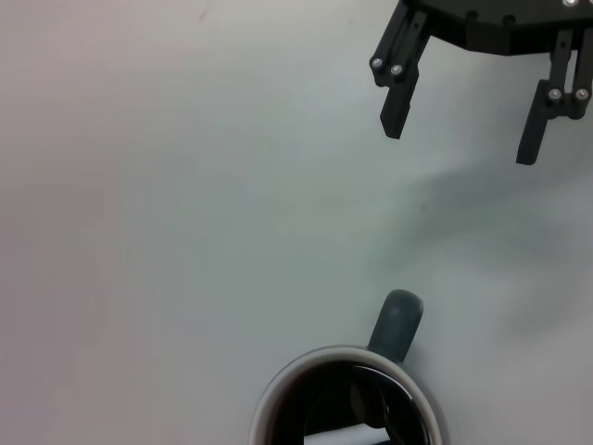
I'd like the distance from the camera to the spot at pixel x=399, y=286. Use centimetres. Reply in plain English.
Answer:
The photo places the spot at pixel x=399, y=286 at a depth of 33.3 centimetres.
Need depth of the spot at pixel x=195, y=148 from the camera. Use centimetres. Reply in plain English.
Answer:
Seen from the camera, the spot at pixel x=195, y=148 lies at a depth of 38.7 centimetres.
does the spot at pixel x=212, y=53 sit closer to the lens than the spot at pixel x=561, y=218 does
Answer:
No
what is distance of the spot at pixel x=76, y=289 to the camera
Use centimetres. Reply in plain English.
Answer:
The depth of the spot at pixel x=76, y=289 is 37.0 centimetres.
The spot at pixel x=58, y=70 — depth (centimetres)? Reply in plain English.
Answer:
The range from the camera to the spot at pixel x=58, y=70 is 43.0 centimetres.
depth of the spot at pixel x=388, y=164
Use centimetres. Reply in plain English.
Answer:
The depth of the spot at pixel x=388, y=164 is 35.8 centimetres.
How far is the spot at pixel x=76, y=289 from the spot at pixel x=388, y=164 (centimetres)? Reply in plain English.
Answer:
The actual distance between the spot at pixel x=76, y=289 and the spot at pixel x=388, y=164 is close to 21.7 centimetres.
